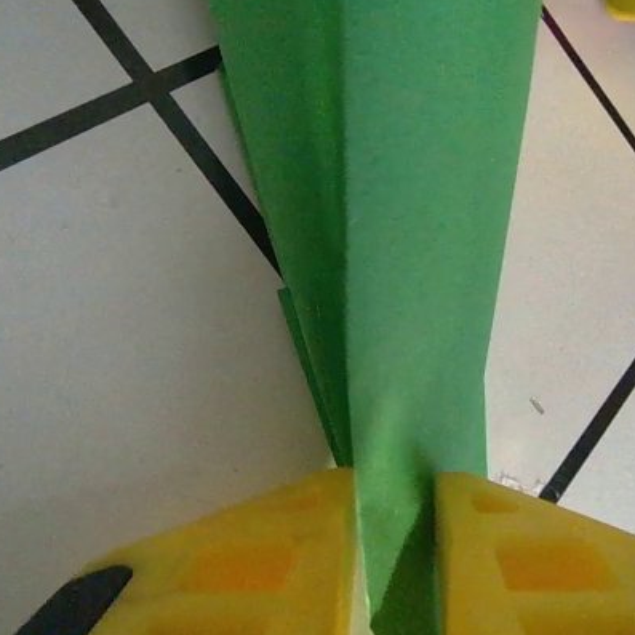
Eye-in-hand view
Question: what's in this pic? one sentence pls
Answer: A wrist or gripper camera view of folded green paper between two yellow gripper fingers, over a pale tiled floor with dark grout lines.

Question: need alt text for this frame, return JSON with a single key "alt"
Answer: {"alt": "Folded green paper between yellow gripper fingers above a light tiled floor with dark lines"}

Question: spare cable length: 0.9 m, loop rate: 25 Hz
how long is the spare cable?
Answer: The spare cable is 0.9 m long.

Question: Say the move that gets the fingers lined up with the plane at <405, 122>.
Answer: Right 2 mm and up 45 mm

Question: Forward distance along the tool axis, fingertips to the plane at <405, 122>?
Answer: 50 mm

